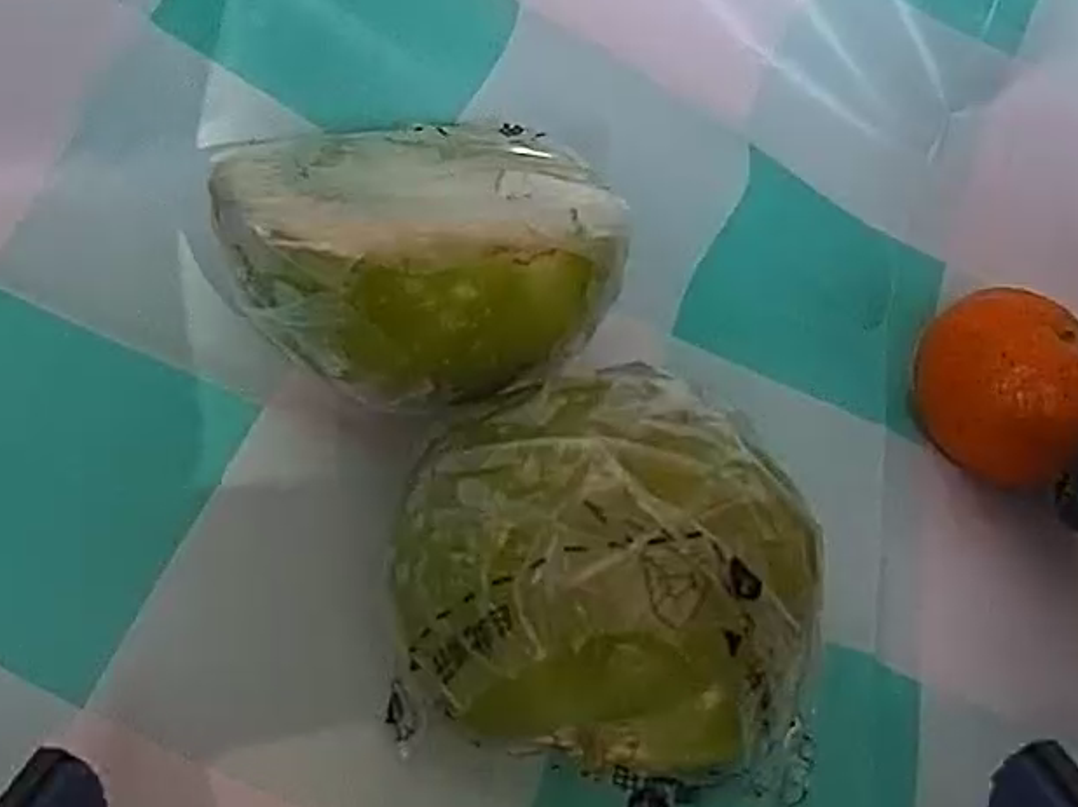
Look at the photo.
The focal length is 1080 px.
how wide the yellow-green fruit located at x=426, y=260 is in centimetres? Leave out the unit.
5.5
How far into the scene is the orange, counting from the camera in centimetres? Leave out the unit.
19.0
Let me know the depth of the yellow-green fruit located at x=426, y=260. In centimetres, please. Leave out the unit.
13.8
